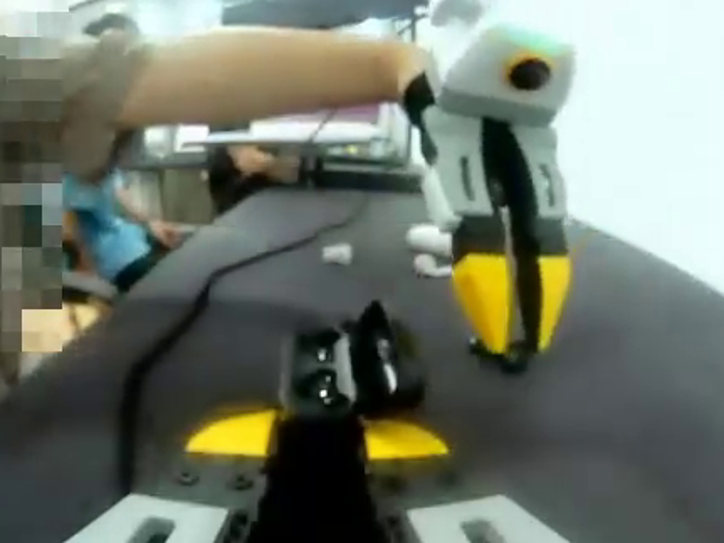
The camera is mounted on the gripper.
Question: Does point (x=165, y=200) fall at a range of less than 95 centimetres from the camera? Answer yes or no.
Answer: No

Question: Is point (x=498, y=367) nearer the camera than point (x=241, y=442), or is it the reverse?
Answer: Point (x=241, y=442)

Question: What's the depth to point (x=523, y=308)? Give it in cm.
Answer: 17.4 centimetres

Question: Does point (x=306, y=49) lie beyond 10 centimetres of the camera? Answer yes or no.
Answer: Yes

